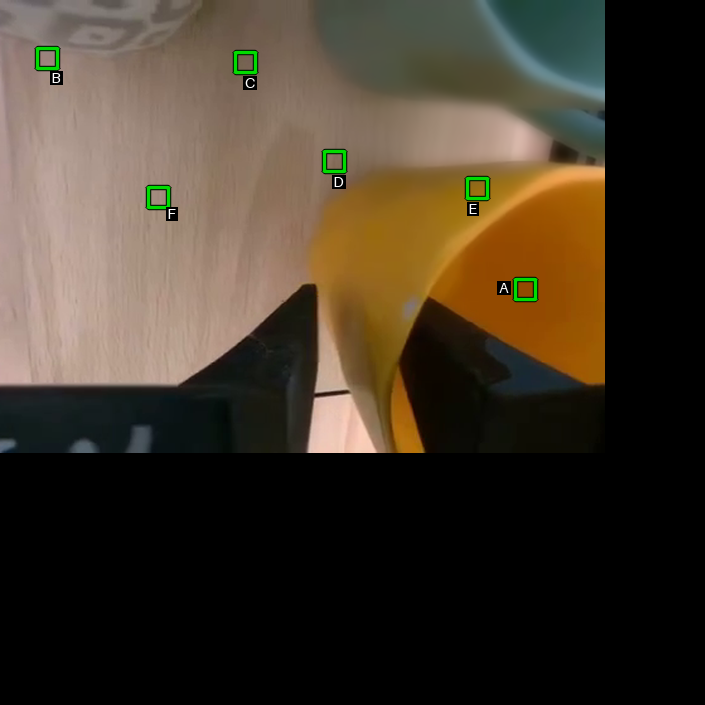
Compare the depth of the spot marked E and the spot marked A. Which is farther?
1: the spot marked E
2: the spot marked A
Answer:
2: the spot marked A
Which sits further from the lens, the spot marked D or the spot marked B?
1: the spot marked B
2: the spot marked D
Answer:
2: the spot marked D
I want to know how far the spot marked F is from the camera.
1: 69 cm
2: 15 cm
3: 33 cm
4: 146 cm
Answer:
2: 15 cm
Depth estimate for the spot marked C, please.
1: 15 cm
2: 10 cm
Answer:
1: 15 cm
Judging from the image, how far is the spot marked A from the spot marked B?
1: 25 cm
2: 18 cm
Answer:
2: 18 cm
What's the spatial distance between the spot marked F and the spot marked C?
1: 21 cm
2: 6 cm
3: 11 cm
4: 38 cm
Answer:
2: 6 cm
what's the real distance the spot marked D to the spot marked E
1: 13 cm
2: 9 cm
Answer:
2: 9 cm
